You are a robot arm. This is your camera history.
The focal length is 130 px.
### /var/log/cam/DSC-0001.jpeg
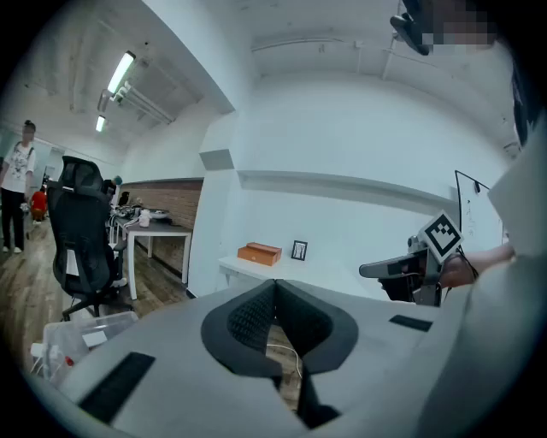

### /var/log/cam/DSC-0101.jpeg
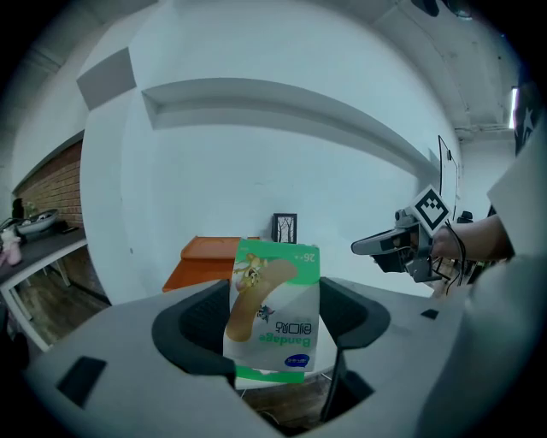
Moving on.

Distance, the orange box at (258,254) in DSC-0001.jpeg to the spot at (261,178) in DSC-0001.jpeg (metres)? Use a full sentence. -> The segment joining the orange box at (258,254) in DSC-0001.jpeg and the spot at (261,178) in DSC-0001.jpeg has a length of 0.89 metres.
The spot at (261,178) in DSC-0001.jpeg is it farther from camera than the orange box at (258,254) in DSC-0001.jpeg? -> Yes
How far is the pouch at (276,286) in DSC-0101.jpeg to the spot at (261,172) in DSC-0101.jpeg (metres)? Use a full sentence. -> The 3D distance between the pouch at (276,286) in DSC-0101.jpeg and the spot at (261,172) in DSC-0101.jpeg comes to 0.63 metres.
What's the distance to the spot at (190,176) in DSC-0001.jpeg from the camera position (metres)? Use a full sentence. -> The scene depth at the spot at (190,176) in DSC-0001.jpeg is 1.56 metres.
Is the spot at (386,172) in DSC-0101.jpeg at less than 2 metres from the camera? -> Yes
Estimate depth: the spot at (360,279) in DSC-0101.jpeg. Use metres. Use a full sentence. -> The depth of the spot at (360,279) in DSC-0101.jpeg is 0.98 metres.
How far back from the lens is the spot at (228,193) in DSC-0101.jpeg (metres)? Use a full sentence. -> Relative to the camera, the spot at (228,193) in DSC-0101.jpeg sits at a depth of 0.63 metres.
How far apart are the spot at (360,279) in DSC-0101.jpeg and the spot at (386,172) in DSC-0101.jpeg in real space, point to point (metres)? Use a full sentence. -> Measured point to point, the spot at (360,279) in DSC-0101.jpeg and the spot at (386,172) in DSC-0101.jpeg are 0.96 metres apart.
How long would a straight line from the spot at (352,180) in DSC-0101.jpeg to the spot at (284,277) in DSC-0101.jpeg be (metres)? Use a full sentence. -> Between the spot at (352,180) in DSC-0101.jpeg and the spot at (284,277) in DSC-0101.jpeg, the distance is 0.91 metres.
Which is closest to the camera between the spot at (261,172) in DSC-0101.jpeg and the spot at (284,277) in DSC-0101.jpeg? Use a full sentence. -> Comparing how far the spot at (261,172) in DSC-0101.jpeg and the spot at (284,277) in DSC-0101.jpeg are from the camera, the nearer is the spot at (284,277) in DSC-0101.jpeg.
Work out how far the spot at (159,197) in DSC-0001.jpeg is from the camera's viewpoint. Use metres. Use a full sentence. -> The distance from the camera to the spot at (159,197) in DSC-0001.jpeg is 1.97 metres.
